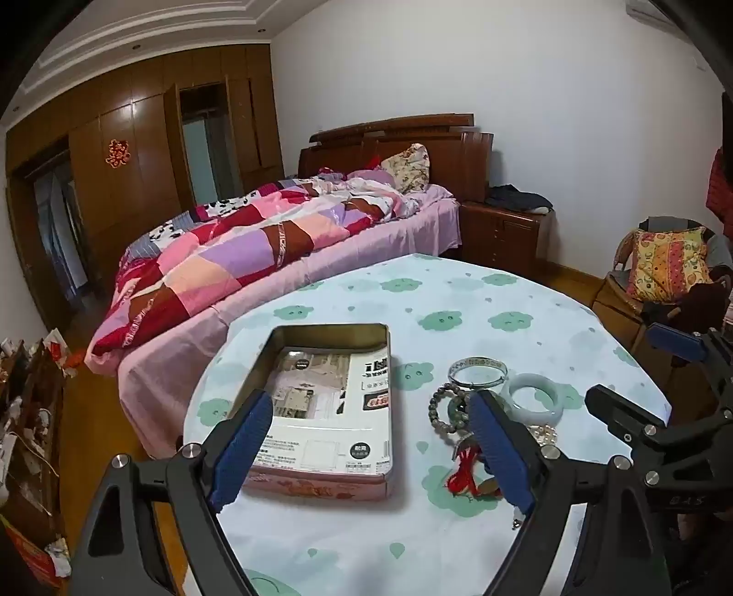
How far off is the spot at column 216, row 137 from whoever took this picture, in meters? 2.75 metres
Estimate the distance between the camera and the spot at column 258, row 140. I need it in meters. 2.80 metres
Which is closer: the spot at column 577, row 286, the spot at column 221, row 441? The spot at column 221, row 441
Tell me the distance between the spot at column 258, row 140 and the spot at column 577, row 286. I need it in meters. 3.65 metres
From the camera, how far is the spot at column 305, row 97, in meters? 2.41 metres
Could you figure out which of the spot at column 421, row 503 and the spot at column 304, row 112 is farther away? The spot at column 304, row 112
